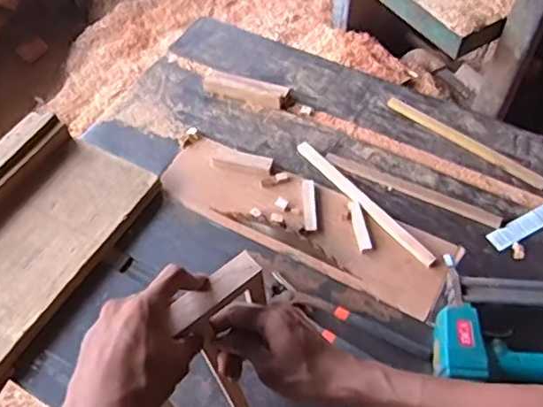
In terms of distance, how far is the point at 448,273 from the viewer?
78.6 cm

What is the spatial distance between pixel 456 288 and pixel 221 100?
51.1 centimetres

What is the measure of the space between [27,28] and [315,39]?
113.9cm

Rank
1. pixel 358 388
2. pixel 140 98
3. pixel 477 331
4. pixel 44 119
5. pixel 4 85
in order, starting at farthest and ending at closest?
1. pixel 4 85
2. pixel 140 98
3. pixel 44 119
4. pixel 477 331
5. pixel 358 388

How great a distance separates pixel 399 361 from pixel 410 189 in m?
0.276

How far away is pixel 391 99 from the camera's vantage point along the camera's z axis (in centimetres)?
102.0

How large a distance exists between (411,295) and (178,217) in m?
0.360

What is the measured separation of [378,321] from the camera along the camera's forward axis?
2.548 feet

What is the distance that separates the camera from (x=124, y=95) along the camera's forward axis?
3.491 ft

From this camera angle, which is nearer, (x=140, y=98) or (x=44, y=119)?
(x=44, y=119)

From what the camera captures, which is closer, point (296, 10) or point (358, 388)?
point (358, 388)

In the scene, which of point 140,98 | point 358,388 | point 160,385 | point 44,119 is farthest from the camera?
point 140,98

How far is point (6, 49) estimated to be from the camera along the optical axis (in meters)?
2.259

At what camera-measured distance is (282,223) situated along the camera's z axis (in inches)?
33.34

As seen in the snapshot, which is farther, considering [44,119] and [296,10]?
[296,10]

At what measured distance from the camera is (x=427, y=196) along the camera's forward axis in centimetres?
89.6

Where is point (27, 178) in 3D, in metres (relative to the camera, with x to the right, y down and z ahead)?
(-0.369, -0.038, 0.909)

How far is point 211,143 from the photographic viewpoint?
38.19 inches

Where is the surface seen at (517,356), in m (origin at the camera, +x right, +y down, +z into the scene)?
(0.299, 0.186, 0.715)

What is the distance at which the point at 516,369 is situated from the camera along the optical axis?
0.706 metres

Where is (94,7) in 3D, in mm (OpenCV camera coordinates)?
(-721, -799, 2442)

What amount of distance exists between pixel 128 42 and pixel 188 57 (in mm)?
1179

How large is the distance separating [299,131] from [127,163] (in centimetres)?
28.2
